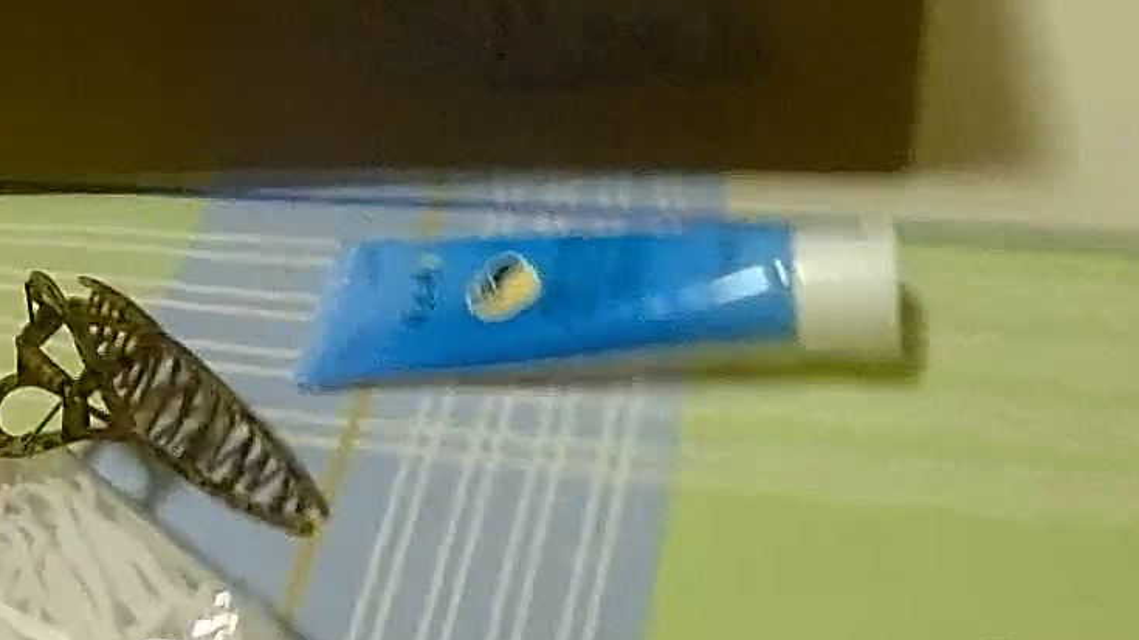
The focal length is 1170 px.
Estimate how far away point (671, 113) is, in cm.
27.6
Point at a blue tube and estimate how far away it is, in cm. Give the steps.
Position in the image: (608, 307)
Edge pixels: (596, 229), (602, 373)
Apparent span = √((602 - 596)² + (373 - 229)²) = 144 px
Real span ≈ 3.4 cm
Depth = focal length × real span / apparent span = 1170 × 3.4 / 144 = 27.6 cm
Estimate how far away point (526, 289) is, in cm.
26.8
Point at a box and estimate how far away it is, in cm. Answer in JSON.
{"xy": [352, 5], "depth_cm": 25.7}
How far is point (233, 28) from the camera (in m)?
0.27
